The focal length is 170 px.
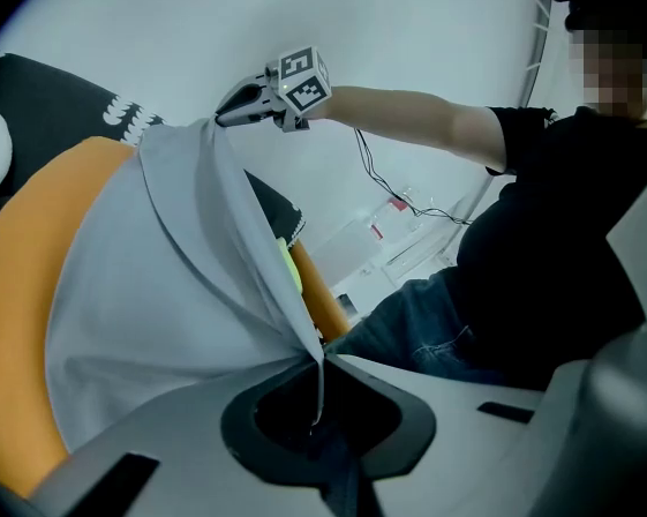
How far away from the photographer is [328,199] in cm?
84.2

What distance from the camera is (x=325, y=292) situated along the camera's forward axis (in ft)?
2.457

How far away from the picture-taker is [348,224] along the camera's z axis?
1.122 metres

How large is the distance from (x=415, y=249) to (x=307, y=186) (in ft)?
11.066

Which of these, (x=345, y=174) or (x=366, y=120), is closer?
(x=366, y=120)

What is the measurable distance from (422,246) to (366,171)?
3298 mm

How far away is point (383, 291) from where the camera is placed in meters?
2.026

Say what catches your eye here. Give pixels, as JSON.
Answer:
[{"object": "shorts", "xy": [168, 304]}]

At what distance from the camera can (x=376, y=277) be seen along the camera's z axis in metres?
2.096

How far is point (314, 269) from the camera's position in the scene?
0.804 meters

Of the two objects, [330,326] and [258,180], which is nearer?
[258,180]

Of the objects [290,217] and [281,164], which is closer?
[281,164]

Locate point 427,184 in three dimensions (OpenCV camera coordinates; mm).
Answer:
(810, -587, 1202)

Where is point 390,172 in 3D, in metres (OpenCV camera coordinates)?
(0.375, -0.485, 0.897)

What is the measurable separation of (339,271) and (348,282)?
0.395 ft

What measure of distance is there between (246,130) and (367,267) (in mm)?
946

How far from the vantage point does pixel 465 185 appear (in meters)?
1.643

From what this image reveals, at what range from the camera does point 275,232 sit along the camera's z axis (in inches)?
27.07
